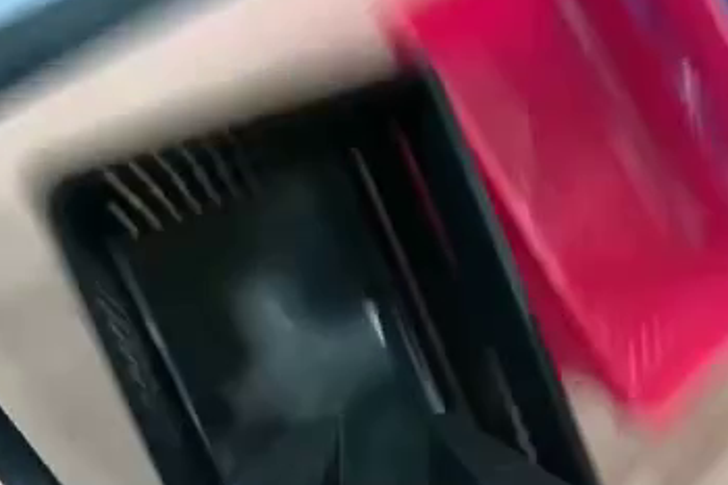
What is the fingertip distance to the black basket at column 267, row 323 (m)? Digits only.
0.121

